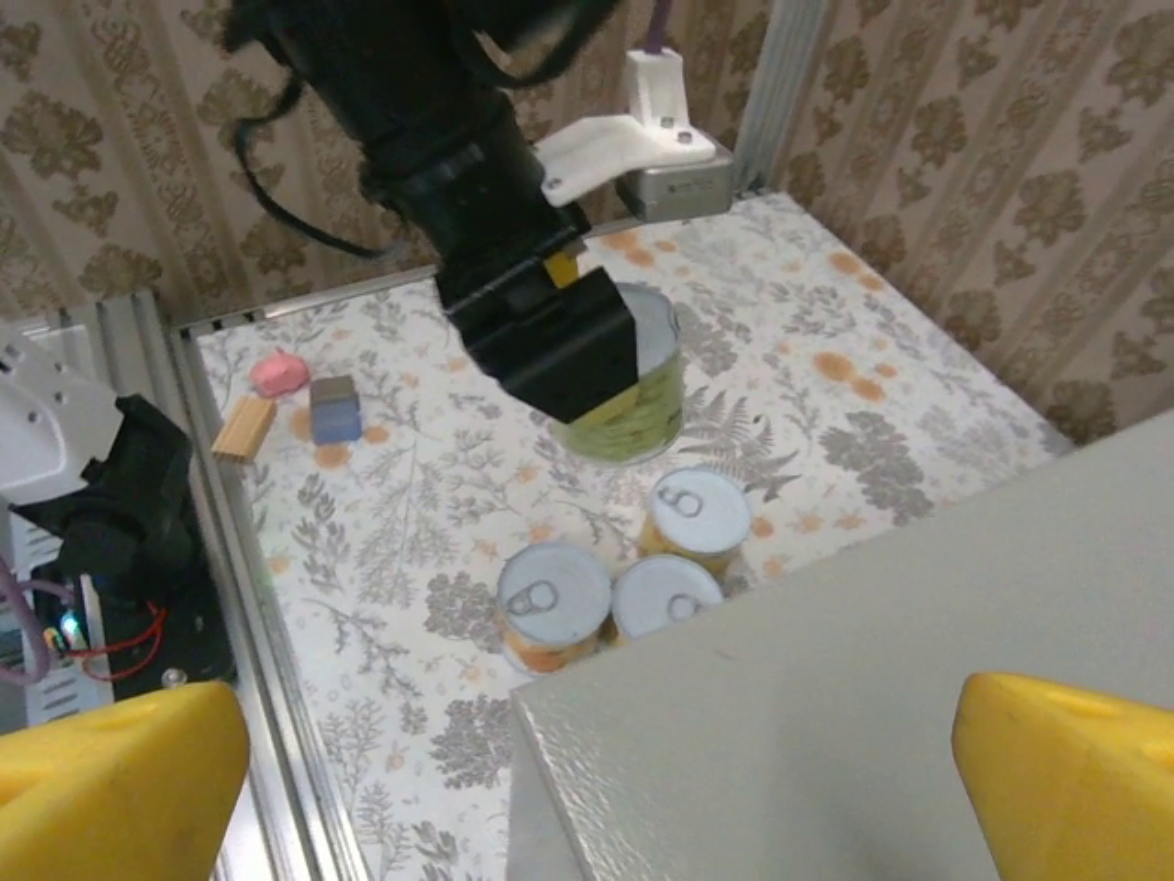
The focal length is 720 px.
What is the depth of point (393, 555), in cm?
54.0
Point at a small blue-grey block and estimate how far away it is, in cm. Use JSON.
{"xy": [336, 423], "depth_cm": 59.7}
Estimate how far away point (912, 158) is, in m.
0.765
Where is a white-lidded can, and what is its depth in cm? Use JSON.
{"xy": [553, 586], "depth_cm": 46.8}
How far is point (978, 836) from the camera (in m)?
0.128
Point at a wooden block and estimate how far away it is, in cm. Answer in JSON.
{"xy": [243, 435], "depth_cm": 57.5}
